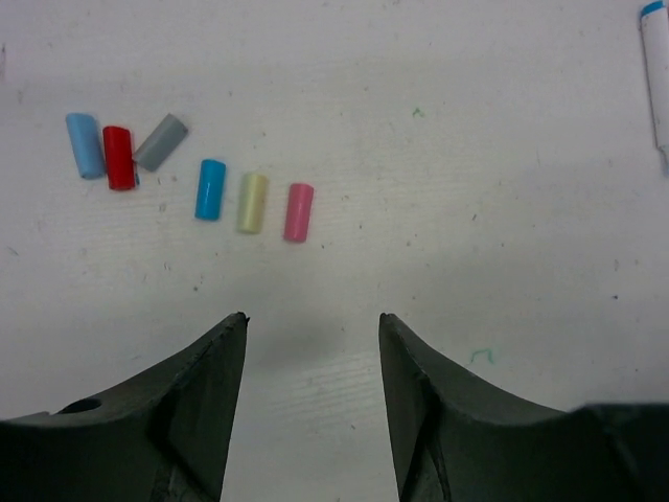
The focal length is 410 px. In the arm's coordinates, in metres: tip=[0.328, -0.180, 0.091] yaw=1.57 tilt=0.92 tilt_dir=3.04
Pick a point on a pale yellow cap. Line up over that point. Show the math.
Pale yellow cap: at (254, 183)
Going straight down, the gripper lands at: (305, 308)
Gap right in the picture ≈ -0.028 m
Gap up in the picture ≈ 0.065 m
Picture right, in the arm's axes = (cos(yaw), sin(yaw)) = (cos(1.57), sin(1.57)) = (0.001, 1.000)
Picture up, in the arm's axes = (-sin(yaw), cos(yaw)) = (-1.000, 0.001)
Move = gap right × picture right + gap up × picture up = -0.028 × (0.001, 1.000) + 0.065 × (-1.000, 0.001) = (-0.065, -0.028) m
Target = tip + move = (0.328, -0.180) + (-0.065, -0.028) = (0.263, -0.208) m
Length of the move = √((-0.065)² + (-0.028)²) = 0.071 m
Already lined up (within 0.02 m)? 0.071 ≥ 0.02, so no
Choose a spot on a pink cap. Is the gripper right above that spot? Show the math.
Pink cap: at (300, 196)
Going straight down, the gripper lands at: (305, 308)
Gap right in the picture ≈ -0.004 m
Gap up in the picture ≈ 0.060 m
Picture right, in the arm's axes = (cos(yaw), sin(yaw)) = (cos(1.57), sin(1.57)) = (0.001, 1.000)
Picture up, in the arm's axes = (-sin(yaw), cos(yaw)) = (-1.000, 0.001)
Move = gap right × picture right + gap up × picture up = -0.004 × (0.001, 1.000) + 0.060 × (-1.000, 0.001) = (-0.060, -0.004) m
Target = tip + move = (0.328, -0.180) + (-0.060, -0.004) = (0.268, -0.184) m
Length of the move = √((-0.060)² + (-0.004)²) = 0.060 m
Lined up (within 0.02 m)? 0.060 ≥ 0.02, so no
